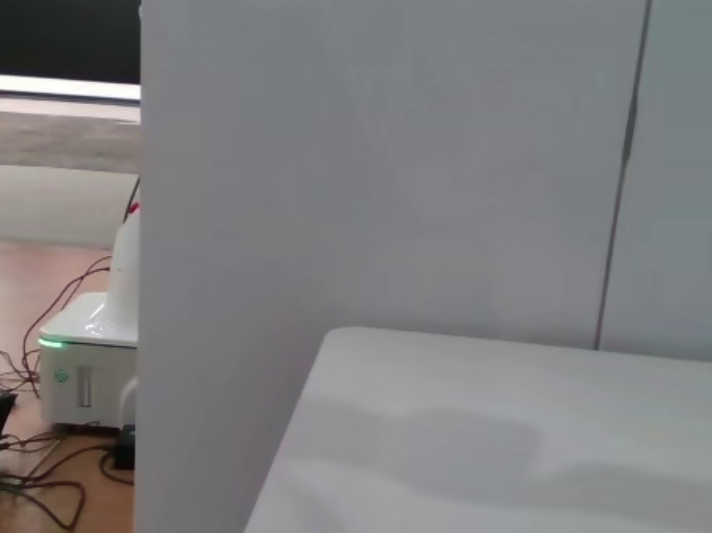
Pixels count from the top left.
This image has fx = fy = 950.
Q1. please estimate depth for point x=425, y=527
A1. 0.485 m

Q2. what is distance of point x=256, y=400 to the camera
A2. 0.831 m

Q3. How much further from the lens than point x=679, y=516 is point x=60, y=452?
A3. 1.726 m

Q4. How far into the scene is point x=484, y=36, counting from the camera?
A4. 0.735 m

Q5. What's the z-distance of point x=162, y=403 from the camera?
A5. 0.841 m

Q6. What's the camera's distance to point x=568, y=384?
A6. 0.703 m

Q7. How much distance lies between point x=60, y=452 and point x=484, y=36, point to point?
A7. 1.826 m

